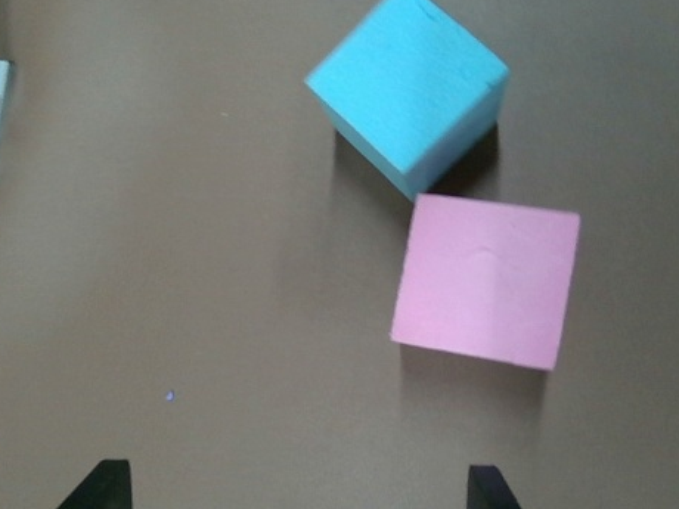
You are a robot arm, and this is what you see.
the sky-blue block seen at column 409, row 87 z distance from camera - 231 mm
the pink block seen at column 487, row 264 z distance from camera - 222 mm
the sky-blue block seen at column 409, row 87–the pink block seen at column 487, row 264 distance - 78 mm
object width the pink block seen at column 487, row 264 - 62 mm
